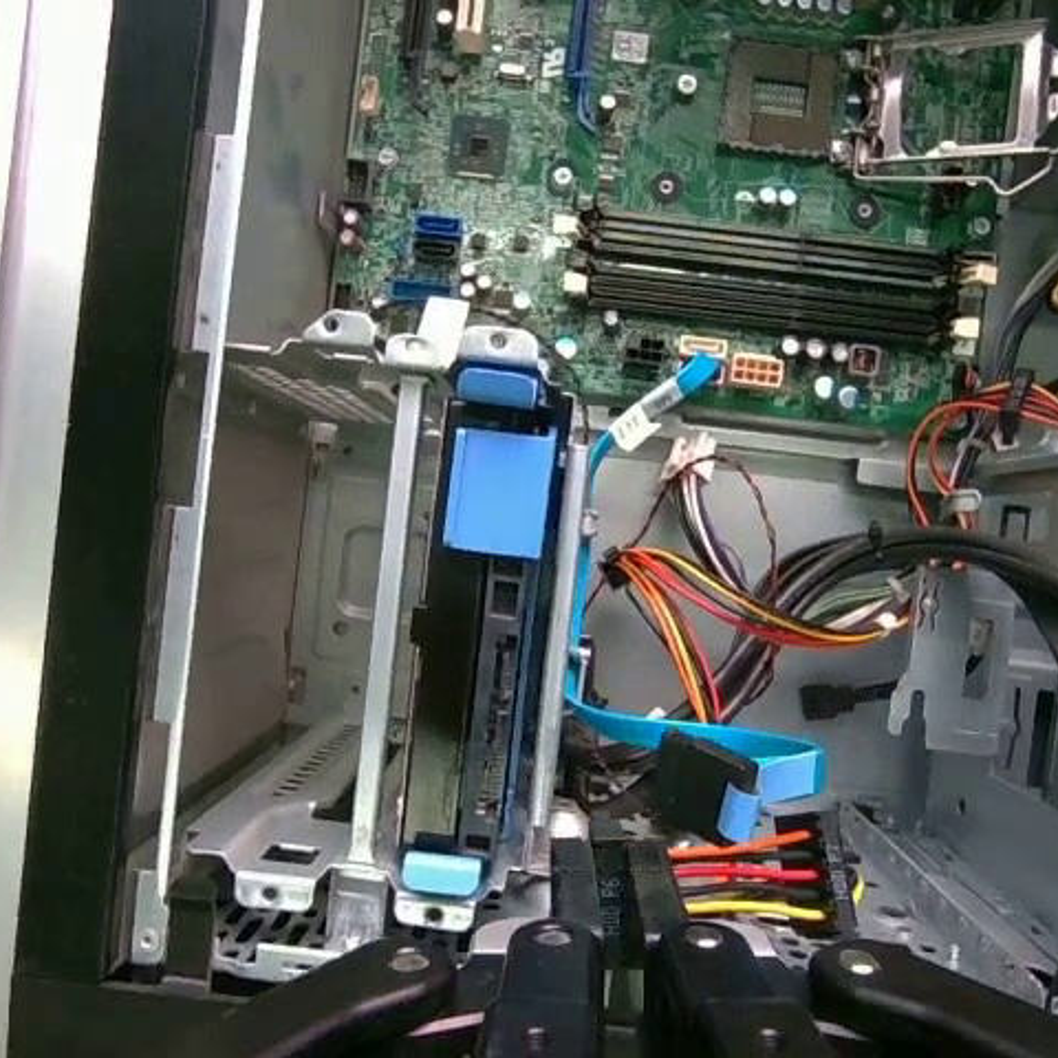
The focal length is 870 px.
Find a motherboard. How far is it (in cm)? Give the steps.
Position in the image: (622, 175)
Opposite edges: (336, 216), (995, 216)
Apparent size = 995 - 336 = 659 px
Actual size ≈ 24.4 cm
Depth = focal length * actual size / apparent size = 870 * 24.4 / 659 = 32.2 cm
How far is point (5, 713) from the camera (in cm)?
34.6
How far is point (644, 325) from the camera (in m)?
0.323
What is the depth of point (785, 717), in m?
0.343
